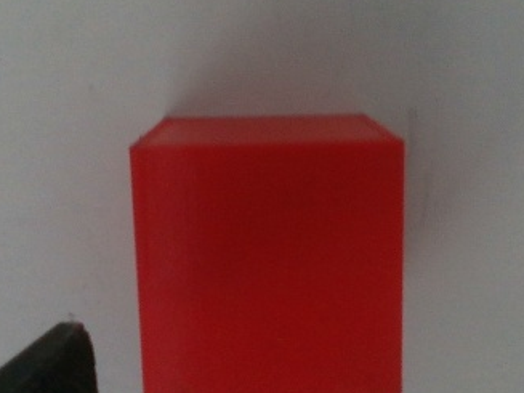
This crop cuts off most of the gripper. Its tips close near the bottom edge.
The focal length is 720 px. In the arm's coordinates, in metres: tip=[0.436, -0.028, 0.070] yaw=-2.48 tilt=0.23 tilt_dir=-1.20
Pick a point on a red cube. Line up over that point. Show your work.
Red cube: at (270, 268)
Where the gripper would land: (304, 362)
Gap right in the image ~ -0.006 m
Gap up in the image ~ 0.018 m
Image right, in the arm's axes = (cos(yaw), sin(yaw)) = (cos(-2.48), sin(-2.48)) = (-0.789, -0.614)
Image up, in the arm's axes = (-sin(yaw), cos(yaw)) = (0.614, -0.789)
Move = gap right * image right + gap up * image up = -0.006 * (-0.789, -0.614) + 0.018 * (0.614, -0.789) = (0.016, -0.011) m
Goal = tip + move = (0.436, -0.028) + (0.016, -0.011) = (0.452, -0.039) m
Distance to move = sqrt(0.016**2 + (-0.011)**2) = 0.019 m
Lined up already (within 0.02 m)? 0.019 < 0.02, so yes
